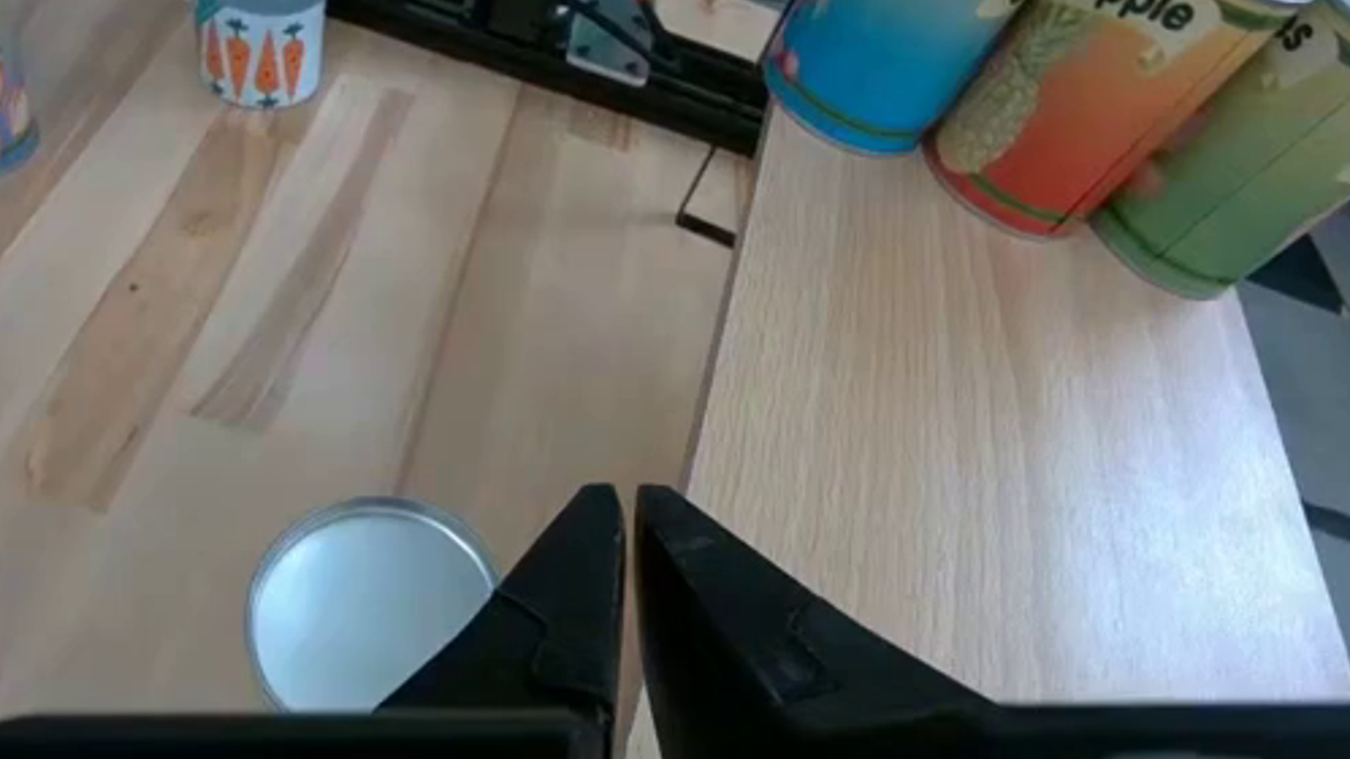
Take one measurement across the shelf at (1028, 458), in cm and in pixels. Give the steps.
Actual size ≈ 19.6 cm
Endpoints: (723, 328), (1324, 584)
Apparent size = sqrt((1324 - 723)^2 + (584 - 328)^2) = 653 px
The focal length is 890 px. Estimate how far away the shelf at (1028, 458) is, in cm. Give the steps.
Distance from the camera = focal length * actual size / apparent size = 890 * 19.6 / 653 = 26.7 cm
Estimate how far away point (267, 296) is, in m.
0.392
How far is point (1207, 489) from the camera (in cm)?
26.9
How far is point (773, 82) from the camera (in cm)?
33.0
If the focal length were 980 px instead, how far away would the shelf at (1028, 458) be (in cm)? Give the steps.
Distance from the camera = focal length * actual size / apparent size = 980 * 19.6 / 653 = 29.4 cm
